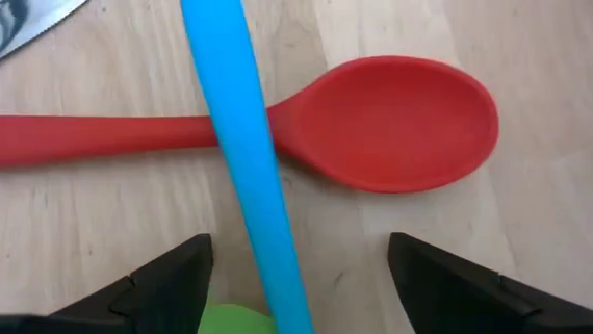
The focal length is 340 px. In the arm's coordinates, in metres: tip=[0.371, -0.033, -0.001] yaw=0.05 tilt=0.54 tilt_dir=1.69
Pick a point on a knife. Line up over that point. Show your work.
Knife: at (8, 25)
Where the gripper would land: (298, 248)
Gap right in the image ≈ -0.104 m
Gap up in the image ≈ 0.079 m
Image right, in the arm's axes = (cos(yaw), sin(yaw)) = (cos(0.05), sin(0.05)) = (0.999, 0.050)
Image up, in the arm's axes = (-sin(yaw), cos(yaw)) = (-0.050, 0.999)
Move = gap right × image right + gap up × image up = -0.104 × (0.999, 0.050) + 0.079 × (-0.050, 0.999) = (-0.108, 0.074) m
Target = tip + move = (0.371, -0.033) + (-0.108, 0.074) = (0.263, 0.041) m
Distance to move = √((-0.108)² + 0.074²) = 0.131 m
Lined up before moving (within 0.02 m)? 0.131 ≥ 0.02, so no
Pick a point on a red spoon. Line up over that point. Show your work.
Red spoon: at (390, 125)
Where the gripper would land: (298, 248)
Gap right in the image ≈ 0.029 m
Gap up in the image ≈ 0.039 m
Image right, in the arm's axes = (cos(yaw), sin(yaw)) = (cos(0.05), sin(0.05)) = (0.999, 0.050)
Image up, in the arm's axes = (-sin(yaw), cos(yaw)) = (-0.050, 0.999)
Move = gap right × image right + gap up × image up = 0.029 × (0.999, 0.050) + 0.039 × (-0.050, 0.999) = (0.027, 0.040) m
Target = tip + move = (0.371, -0.033) + (0.027, 0.040) = (0.398, 0.007) m
Distance to move = √(0.027² + 0.040²) = 0.048 m
Lined up before moving (within 0.02 m)? 0.048 ≥ 0.02, so no
